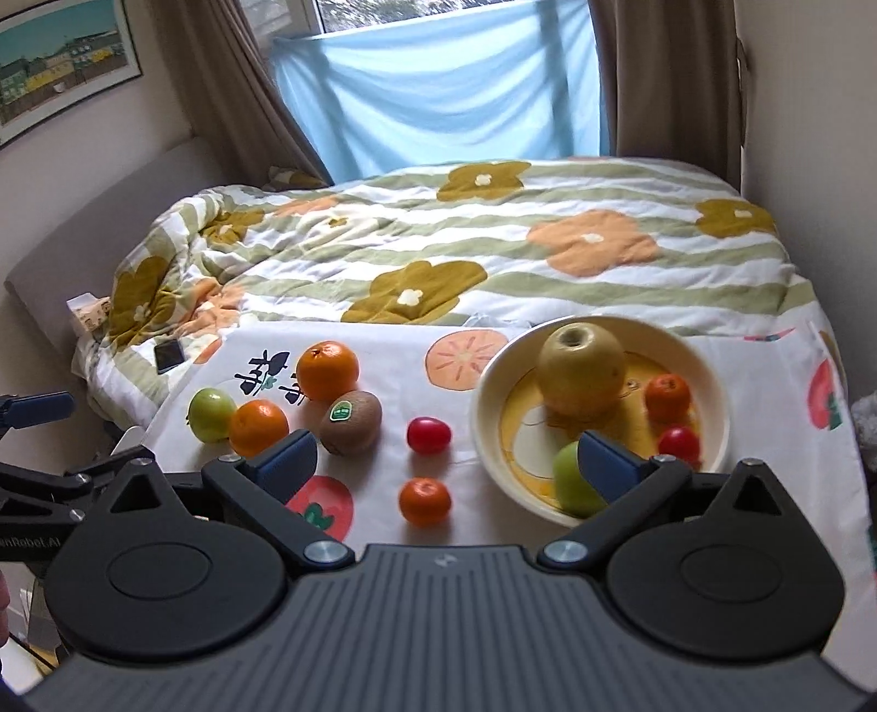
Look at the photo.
If I crop a thin strip at a time from the right side, which of the red tomato at x=680, y=444 or the cherry tomato at x=429, y=435 stays in the picture longer?
the cherry tomato
Which half of the frame is the better place to drop a tool that must not touch the red tomato at x=680, y=444, right or left?
left
Two claims: the cherry tomato at x=429, y=435 is to the left of the small tangerine at x=666, y=398, or the cherry tomato at x=429, y=435 is to the right of the small tangerine at x=666, y=398, from the camera's view. Which direction appears in the false claim: right or left?
right
If the photo were rotated 360 degrees, which side would the small tangerine at x=666, y=398 end up on, right or left?
right
